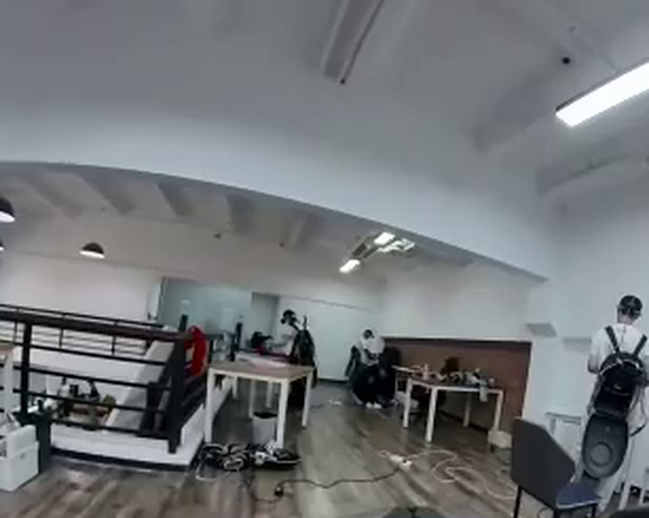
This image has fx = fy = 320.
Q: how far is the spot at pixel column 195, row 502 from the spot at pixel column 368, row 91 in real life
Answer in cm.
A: Roughly 370.2 centimeters.
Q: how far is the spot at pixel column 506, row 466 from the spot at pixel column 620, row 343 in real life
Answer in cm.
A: Roughly 193.5 centimeters.
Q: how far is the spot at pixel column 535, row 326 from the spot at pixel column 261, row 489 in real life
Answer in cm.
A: Roughly 348.9 centimeters.
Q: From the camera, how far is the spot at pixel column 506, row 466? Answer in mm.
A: Close to 2507 millimeters.
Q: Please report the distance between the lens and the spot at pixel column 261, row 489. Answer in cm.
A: Maybe 187.4 centimeters.
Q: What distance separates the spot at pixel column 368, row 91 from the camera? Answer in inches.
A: It's about 126.0 inches away.
